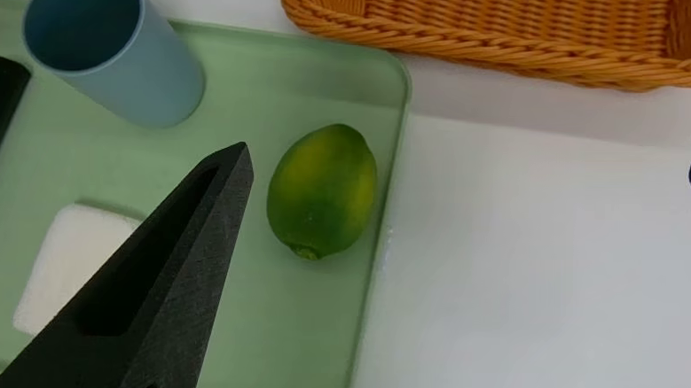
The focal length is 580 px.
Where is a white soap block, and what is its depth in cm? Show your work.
Location: (90, 231)
Edge pixels: (17, 306), (106, 211)
Apparent span = √((106 − 17)² + (306 − 211)²) = 130 px
Physical span ≈ 7.9 cm
Depth = focal length × physical span ÷ apparent span = 580 × 7.9 ÷ 130 = 35.2 cm
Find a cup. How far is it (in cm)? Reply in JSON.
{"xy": [101, 38], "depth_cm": 38.2}
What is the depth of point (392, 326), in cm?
37.8
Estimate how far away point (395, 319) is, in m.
0.379
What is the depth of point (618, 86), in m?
0.407
